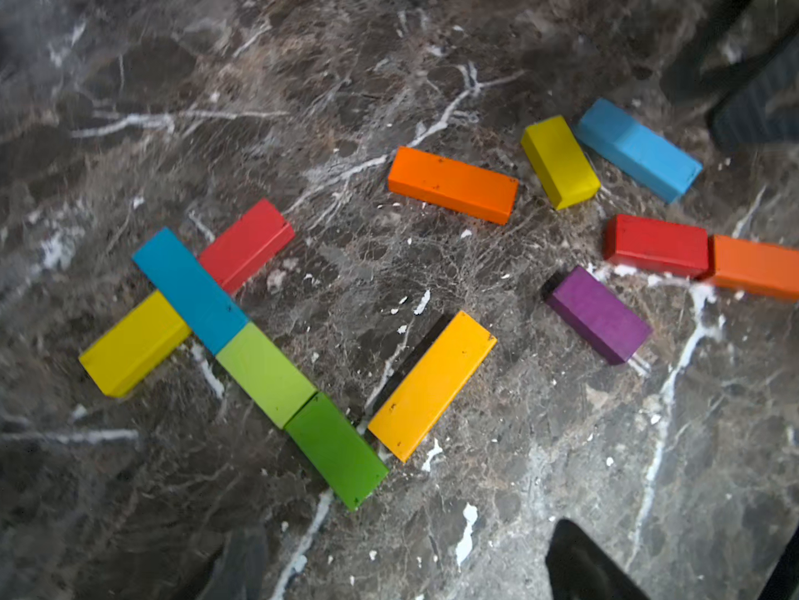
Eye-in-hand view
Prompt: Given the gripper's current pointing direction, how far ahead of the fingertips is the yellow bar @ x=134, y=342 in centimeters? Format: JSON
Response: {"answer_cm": 14.3}

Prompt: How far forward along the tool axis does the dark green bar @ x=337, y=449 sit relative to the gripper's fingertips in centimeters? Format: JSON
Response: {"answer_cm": 10.1}

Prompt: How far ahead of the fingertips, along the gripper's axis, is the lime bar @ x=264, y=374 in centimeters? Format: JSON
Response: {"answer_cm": 12.9}

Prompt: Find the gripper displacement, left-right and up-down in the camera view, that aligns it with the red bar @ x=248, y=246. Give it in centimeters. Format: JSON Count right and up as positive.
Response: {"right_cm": -10.1, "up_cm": 1.9}

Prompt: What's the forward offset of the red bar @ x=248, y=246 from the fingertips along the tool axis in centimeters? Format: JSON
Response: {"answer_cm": 18.4}

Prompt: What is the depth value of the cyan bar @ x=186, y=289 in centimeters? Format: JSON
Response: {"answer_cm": 24.3}

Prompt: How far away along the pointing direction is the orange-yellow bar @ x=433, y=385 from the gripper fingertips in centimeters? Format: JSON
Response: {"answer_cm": 12.3}

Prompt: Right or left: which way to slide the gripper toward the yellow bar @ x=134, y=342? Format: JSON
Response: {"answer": "left"}

